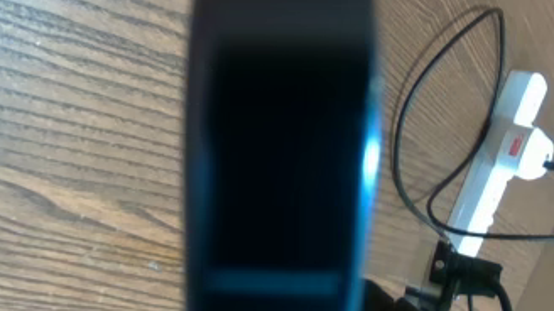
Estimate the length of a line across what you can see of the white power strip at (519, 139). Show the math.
Physical size: about 17.4 cm
Opposite edges: (482, 231), (545, 78)
Apparent size = sqrt((545 - 482)^2 + (231 - 78)^2) = 165 px
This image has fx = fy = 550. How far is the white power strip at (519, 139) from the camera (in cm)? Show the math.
Depth = focal length * physical size / apparent size = 550 * 17.4 / 165 = 58.0 cm
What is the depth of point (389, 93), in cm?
42.4
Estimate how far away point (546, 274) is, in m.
0.918
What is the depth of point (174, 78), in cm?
28.0
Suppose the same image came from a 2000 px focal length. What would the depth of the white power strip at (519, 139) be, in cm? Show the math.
Depth = focal length * physical size / apparent size = 2000 * 17.4 / 165 = 210.9 cm
